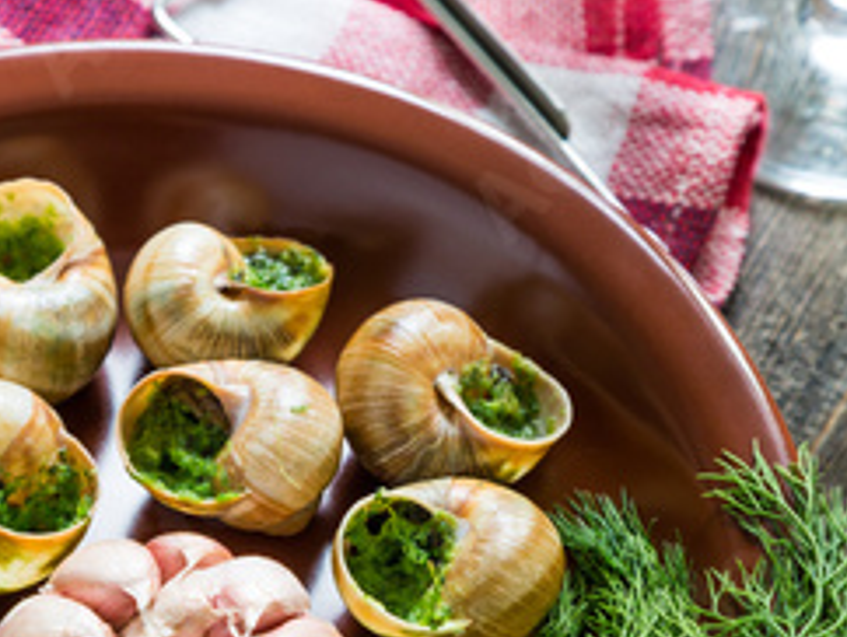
Question: Give me the width of the snail shell seen at 439,397, please.
A: 0.023 metres
B: 0.037 metres
Answer: B

Question: Which object lies further away from the lens, the snail shell seen at 439,397 or the red and white checkered napkin?
A: the red and white checkered napkin
B: the snail shell
Answer: A

